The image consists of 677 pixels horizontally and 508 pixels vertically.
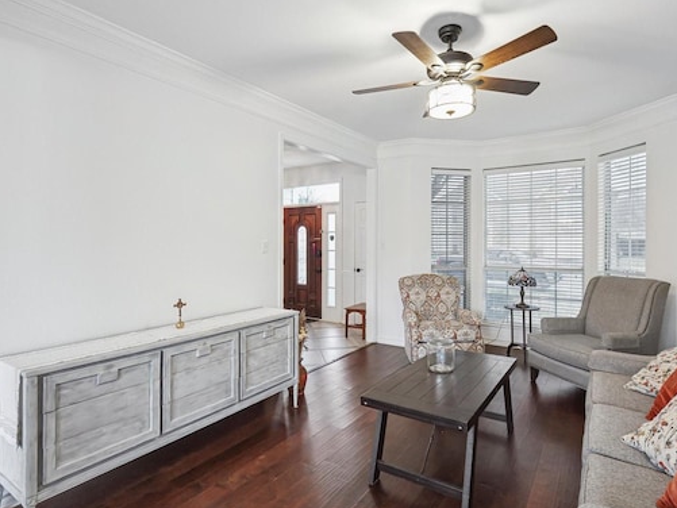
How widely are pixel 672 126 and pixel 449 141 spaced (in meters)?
2.38

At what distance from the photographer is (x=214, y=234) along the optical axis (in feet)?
11.1

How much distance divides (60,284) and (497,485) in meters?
2.75

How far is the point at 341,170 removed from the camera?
6.76m

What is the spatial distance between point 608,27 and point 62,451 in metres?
3.85

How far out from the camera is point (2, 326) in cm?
225

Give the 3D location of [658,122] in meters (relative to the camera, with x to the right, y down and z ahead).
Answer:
(3.10, -1.27, 3.89)

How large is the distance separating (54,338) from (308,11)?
2.36 meters

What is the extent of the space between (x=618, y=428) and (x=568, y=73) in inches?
103

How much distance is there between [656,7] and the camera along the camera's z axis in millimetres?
2258

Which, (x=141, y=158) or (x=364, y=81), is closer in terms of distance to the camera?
(x=141, y=158)

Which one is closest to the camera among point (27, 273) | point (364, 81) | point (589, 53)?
point (27, 273)

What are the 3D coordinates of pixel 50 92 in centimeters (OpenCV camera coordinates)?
(-163, -92, 241)

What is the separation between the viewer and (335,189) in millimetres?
6934

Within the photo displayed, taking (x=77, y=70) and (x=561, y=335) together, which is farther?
(x=561, y=335)

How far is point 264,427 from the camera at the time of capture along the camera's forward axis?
3185 mm

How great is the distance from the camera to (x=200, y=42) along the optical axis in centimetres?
279

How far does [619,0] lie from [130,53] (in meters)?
2.96

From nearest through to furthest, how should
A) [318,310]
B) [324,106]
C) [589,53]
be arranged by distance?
[589,53], [324,106], [318,310]

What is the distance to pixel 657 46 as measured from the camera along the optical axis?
273 centimetres

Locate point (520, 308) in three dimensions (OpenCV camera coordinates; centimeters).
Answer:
(209, 62, 473)

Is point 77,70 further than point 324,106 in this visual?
No

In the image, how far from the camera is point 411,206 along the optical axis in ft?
17.9
